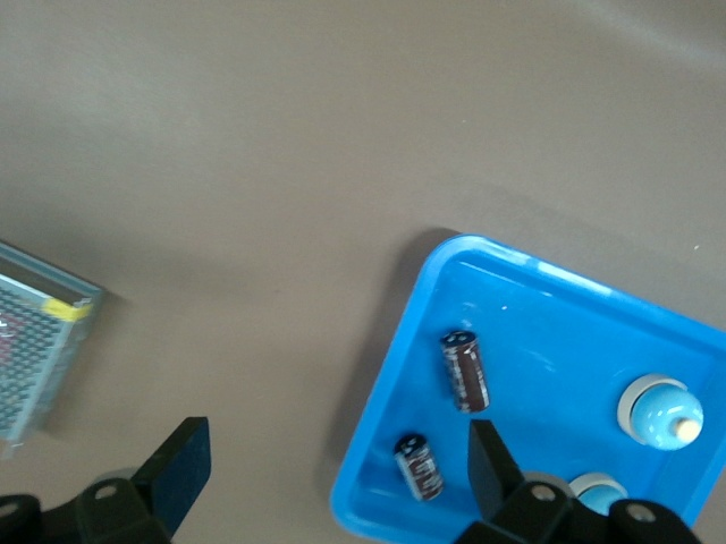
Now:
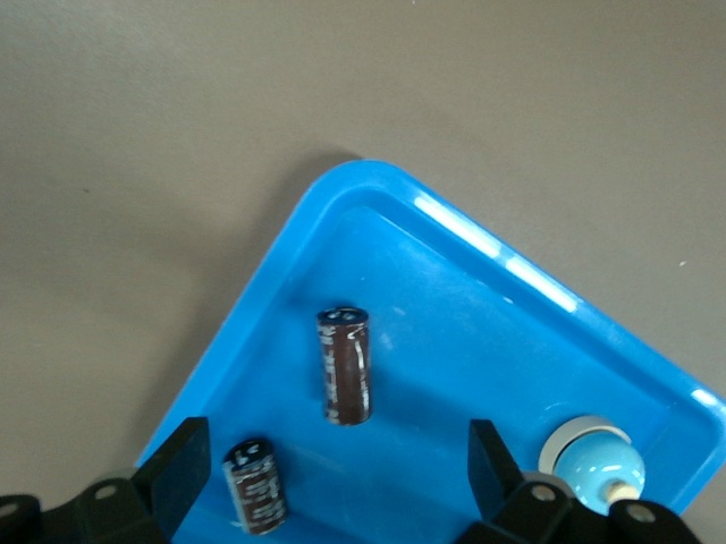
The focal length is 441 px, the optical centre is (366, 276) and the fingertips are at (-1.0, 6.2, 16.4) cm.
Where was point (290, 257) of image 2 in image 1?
[422, 309]
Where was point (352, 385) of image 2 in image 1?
[475, 384]
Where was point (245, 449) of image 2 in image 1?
[407, 442]
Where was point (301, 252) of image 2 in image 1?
[425, 305]
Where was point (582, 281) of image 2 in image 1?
[620, 277]
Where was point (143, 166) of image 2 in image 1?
[307, 265]
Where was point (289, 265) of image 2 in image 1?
[422, 314]
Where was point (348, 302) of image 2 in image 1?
[457, 326]
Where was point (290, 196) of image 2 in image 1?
[410, 267]
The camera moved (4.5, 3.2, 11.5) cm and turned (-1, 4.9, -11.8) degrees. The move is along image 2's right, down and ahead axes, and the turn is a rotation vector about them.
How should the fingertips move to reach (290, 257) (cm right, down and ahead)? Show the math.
In image 1: (422, 309)
Lens distortion: small
With the camera's turn undone = (422, 309) rotated by (1, -4.9, 11.8) degrees = (377, 308)
Disparity in x = 377 - 290 = 87 px
Pixels from centre = 377 - 366 = 11 px
Depth = (focal length * move right - pixels from centre * move ahead) / disparity = (441 * 4.5 - 11 * 11.5) / 87 = (1984.5 - 126.5) / 87 = 1858 / 87 = 21.4 cm
Right of the camera = (x - centre x) * depth / focal length = (290 - 366) * 21.4 / 441 = -3.7 cm
Down from the camera = (y - centre y) * depth / focal length = (257 - 276) * 21.4 / 441 = -0.9 cm
Offset = (right, down, depth) - fingertips = (-3.7, -0.9, 21.4) - (-1.0, 6.2, 16.4) = (-2.7, -7.1, 5.0) cm
Between the fingers? no
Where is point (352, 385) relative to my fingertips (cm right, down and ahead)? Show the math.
In image 1: (475, 384)
Lens distortion: small
With the camera's turn undone = (475, 384) rotated by (1, -4.9, 11.8) degrees = (413, 390)
Disparity in x = 413 - 352 = 61 px
Pixels from centre = 413 - 366 = 47 px
Depth = (focal length * move right - pixels from centre * move ahead) / disparity = (441 * 4.5 - 47 * 11.5) / 61 = (1984.5 - 540.5) / 61 = 1444 / 61 = 23.7 cm
Right of the camera = (x - centre x) * depth / focal length = (352 - 366) * 23.7 / 441 = -0.8 cm
Down from the camera = (y - centre y) * depth / focal length = (385 - 276) * 23.7 / 441 = 5.9 cm
Offset = (right, down, depth) - fingertips = (-0.8, 5.9, 23.7) - (-1.0, 6.2, 16.4) = (0.2, -0.3, 7.3) cm
Between the fingers? no
